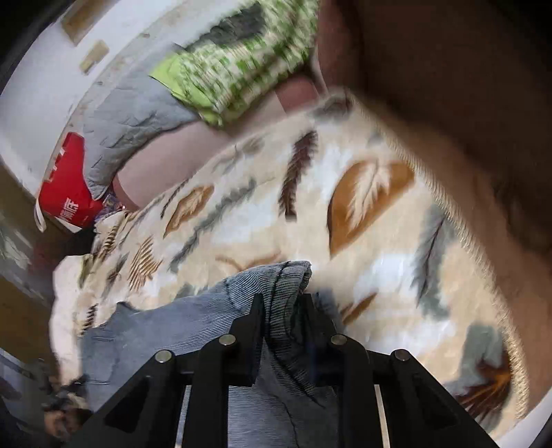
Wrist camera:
depth from camera for the blanket at 362,224
[cm] Roughly is fine. -> ~23 centimetres
What's the z-distance of the surface at 255,247 from the camera in cm? Roughly is fine. -> ~28 centimetres
Which of these is closer to the viewer: the surface at 183,187 or the surface at 434,311? -> The surface at 434,311
